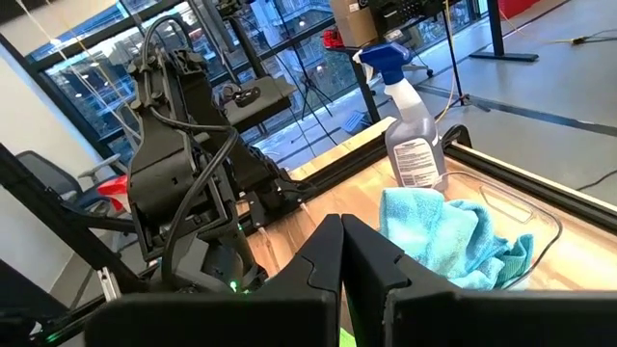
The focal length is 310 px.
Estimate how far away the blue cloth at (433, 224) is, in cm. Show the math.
Real size ~ 18.1 cm
Opposite edges: (382, 194), (520, 275)
Apparent size = sqrt((520 - 382)**2 + (275 - 194)**2) = 160 px
Depth = focal length * real size / apparent size = 310 * 18.1 / 160 = 35.1 cm
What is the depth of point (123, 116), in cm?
325.7
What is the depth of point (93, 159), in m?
3.37
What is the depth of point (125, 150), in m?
3.46
